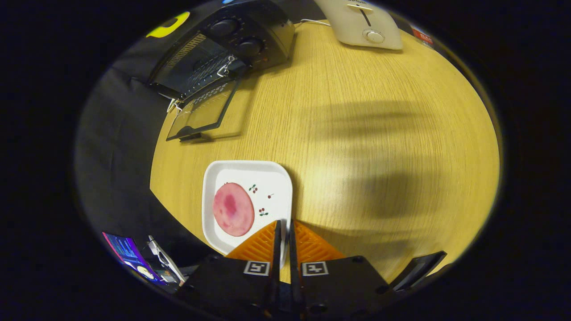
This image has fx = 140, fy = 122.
Question: How far off is the round wooden table @ column 357, row 133 from pixel column 353, row 131? Measure in millimeters.
Answer: 6 mm

Question: I want to know how far the round wooden table @ column 357, row 133 is from the camera. Measure in millimeters.
Answer: 140 mm

Question: Tell me the distance between pixel column 246, row 121 and pixel column 242, row 122. Measure in millimeters.
Answer: 12 mm

Question: Depth to pixel column 274, row 167, please. Measure in millimeters.
Answer: 158 mm

